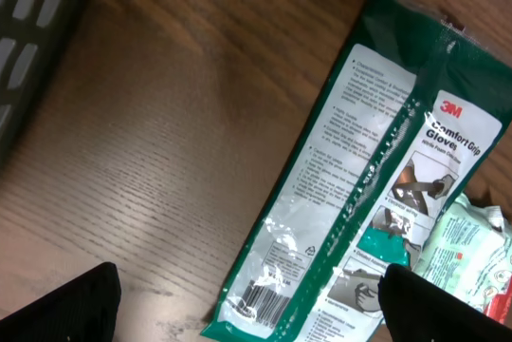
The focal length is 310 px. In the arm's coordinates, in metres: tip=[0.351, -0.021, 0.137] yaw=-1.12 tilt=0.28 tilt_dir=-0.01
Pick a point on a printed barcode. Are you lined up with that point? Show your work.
Printed barcode: at (263, 304)
Spot straight below the gripper: (222, 177)
Gap right in the image ≈ 0.032 m
Gap up in the image ≈ -0.104 m
Image right, in the arm's axes = (cos(yaw), sin(yaw)) = (cos(-1.12), sin(-1.12)) = (0.436, -0.900)
Image up, in the arm's axes = (-sin(yaw), cos(yaw)) = (0.900, 0.436)
Move = gap right · image right + gap up · image up = 0.032 · (0.436, -0.900) + (-0.104) · (0.900, 0.436) = (-0.080, -0.074) m
New position = tip + move = (0.351, -0.021) + (-0.080, -0.074) = (0.271, -0.095) m
Length of the move = √((-0.080)² + (-0.074)²) = 0.109 m
Lined up (within 0.02 m)? 0.109 ≥ 0.02, so no
